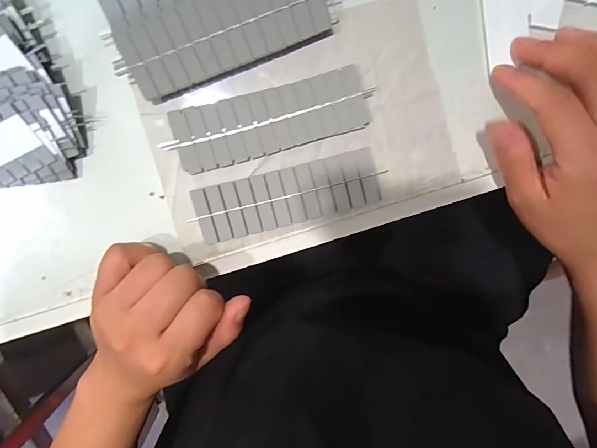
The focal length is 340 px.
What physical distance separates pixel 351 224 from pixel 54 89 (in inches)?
8.16

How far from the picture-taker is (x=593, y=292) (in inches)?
9.55

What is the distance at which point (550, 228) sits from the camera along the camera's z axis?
22.9cm

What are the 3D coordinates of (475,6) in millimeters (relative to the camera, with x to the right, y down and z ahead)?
(117, -144, 224)

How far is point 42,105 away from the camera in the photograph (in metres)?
0.205

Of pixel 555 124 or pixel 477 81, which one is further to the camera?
pixel 477 81

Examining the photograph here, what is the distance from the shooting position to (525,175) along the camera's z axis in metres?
0.219

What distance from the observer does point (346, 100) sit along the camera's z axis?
0.227 m

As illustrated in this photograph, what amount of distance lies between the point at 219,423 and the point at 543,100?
0.274 m

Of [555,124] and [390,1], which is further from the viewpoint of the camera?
[390,1]

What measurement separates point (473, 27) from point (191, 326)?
0.868 ft

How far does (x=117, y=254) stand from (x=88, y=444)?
143 mm

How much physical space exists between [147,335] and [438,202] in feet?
0.693

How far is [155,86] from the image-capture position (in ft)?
0.701

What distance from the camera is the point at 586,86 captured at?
7.60 inches

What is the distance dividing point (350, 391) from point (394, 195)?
0.449 ft

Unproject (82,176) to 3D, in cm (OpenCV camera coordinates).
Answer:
(-14.5, -3.2, 22.7)

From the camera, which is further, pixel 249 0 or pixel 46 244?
pixel 46 244

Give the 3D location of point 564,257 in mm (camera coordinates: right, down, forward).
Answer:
(190, 24, 242)

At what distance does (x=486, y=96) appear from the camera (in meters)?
0.237

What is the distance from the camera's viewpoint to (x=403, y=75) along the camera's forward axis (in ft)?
0.758
